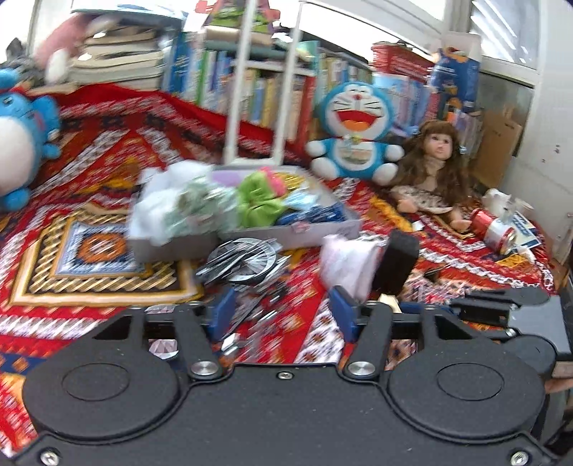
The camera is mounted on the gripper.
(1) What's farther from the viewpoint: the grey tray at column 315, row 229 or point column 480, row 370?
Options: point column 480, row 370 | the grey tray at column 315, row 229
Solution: the grey tray at column 315, row 229
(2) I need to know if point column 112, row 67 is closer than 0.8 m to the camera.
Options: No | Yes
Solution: Yes
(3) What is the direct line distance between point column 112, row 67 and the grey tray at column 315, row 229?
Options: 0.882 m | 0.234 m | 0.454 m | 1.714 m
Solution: 0.454 m
